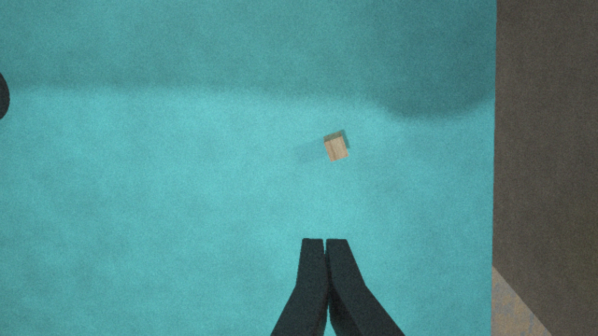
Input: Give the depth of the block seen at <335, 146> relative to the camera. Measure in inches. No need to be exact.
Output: 15 in.
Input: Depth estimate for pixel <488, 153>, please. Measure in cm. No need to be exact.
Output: 41 cm.
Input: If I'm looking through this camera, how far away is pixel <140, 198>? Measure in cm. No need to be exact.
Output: 46 cm.
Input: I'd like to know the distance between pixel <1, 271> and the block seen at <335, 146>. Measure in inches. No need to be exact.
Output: 21 in.
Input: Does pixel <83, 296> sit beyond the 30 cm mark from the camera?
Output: Yes.
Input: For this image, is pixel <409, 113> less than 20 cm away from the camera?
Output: No.
